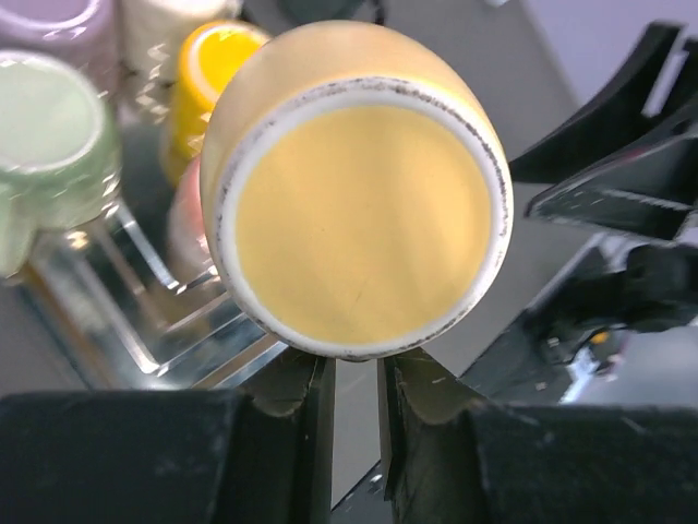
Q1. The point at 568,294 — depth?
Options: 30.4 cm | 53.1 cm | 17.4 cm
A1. 53.1 cm

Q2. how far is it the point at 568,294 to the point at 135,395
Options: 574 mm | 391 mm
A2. 574 mm

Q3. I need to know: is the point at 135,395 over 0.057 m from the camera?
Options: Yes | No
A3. No

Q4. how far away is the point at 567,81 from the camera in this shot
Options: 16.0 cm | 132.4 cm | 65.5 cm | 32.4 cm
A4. 65.5 cm

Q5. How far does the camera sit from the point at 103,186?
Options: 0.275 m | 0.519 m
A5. 0.275 m

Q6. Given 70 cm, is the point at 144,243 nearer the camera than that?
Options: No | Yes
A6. Yes

